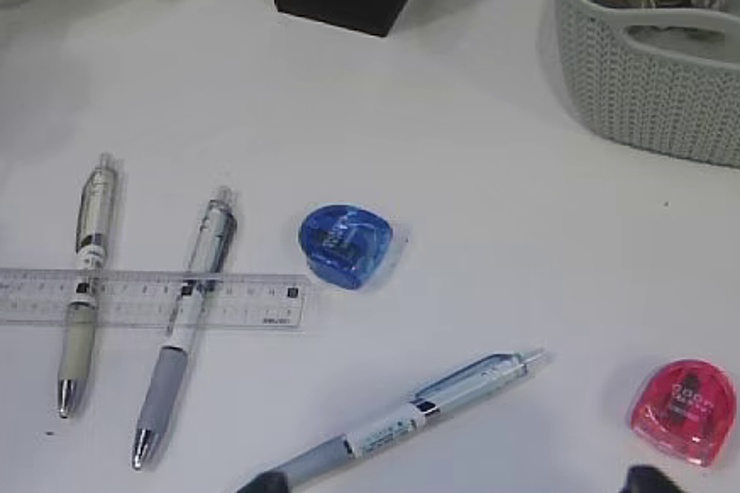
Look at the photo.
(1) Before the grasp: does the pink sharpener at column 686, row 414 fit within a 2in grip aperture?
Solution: yep
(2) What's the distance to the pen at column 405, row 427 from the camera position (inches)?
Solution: 13.7
